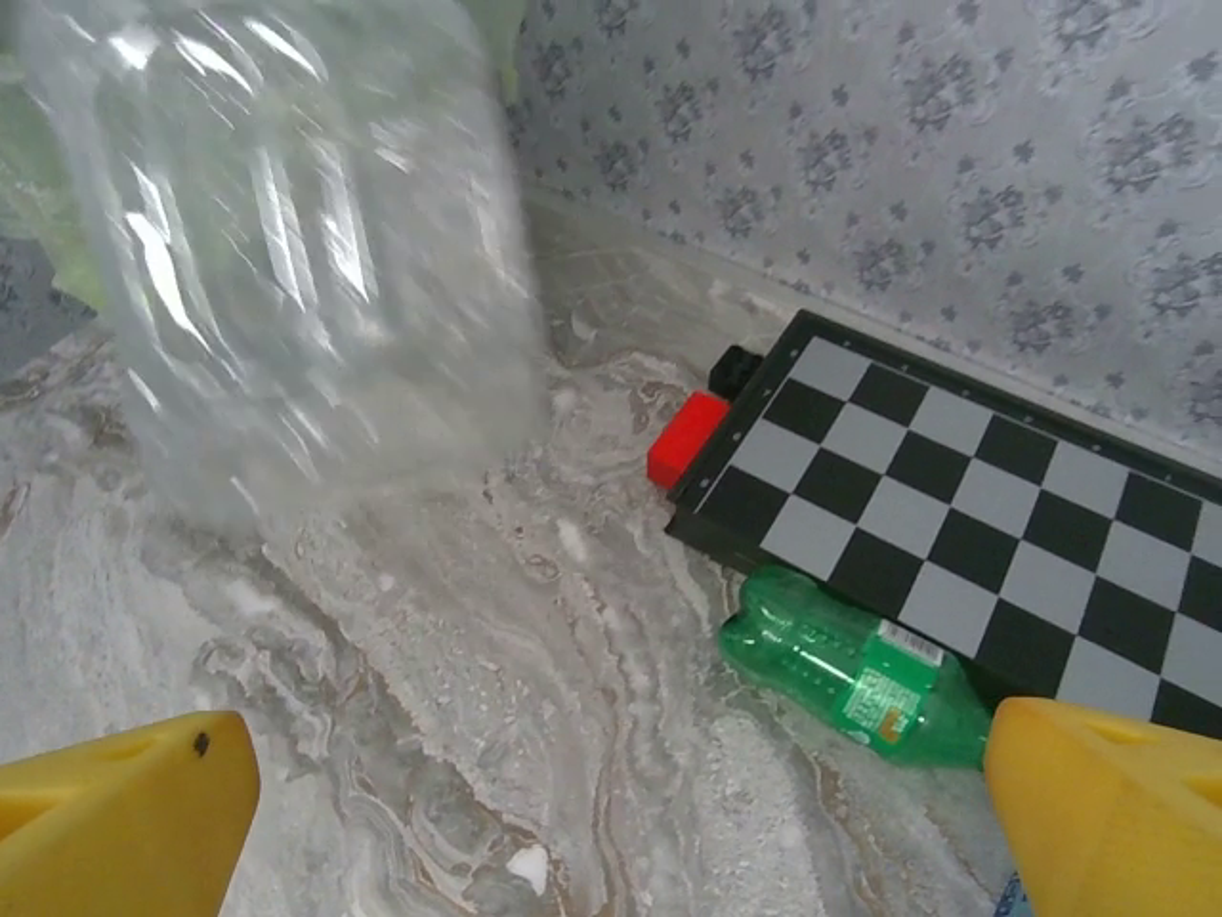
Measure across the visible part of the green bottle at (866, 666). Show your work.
Physical span ≈ 5.6 cm
Endpoints: (835, 726), (889, 623)
Apparent span = √((889 - 835)² + (726 - 623)²) = 116 px
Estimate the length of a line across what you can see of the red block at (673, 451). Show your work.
Physical span ≈ 6.6 cm
Endpoints: (652, 481), (713, 398)
Apparent span = √((713 - 652)² + (481 - 398)²) = 103 px
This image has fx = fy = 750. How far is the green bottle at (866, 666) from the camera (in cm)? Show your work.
Depth = focal length × physical span / apparent span = 750 × 5.6 / 116 = 36.2 cm
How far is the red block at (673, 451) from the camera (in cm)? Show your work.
Depth = focal length × physical span / apparent span = 750 × 6.6 / 103 = 48.1 cm
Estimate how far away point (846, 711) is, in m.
0.350
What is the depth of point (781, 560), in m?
0.404
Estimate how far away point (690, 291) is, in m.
0.582
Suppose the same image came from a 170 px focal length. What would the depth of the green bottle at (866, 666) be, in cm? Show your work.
Depth = focal length × physical span / apparent span = 170 × 5.6 / 116 = 8.2 cm
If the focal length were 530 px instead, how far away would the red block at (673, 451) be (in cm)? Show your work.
Depth = focal length × physical span / apparent span = 530 × 6.6 / 103 = 34.0 cm
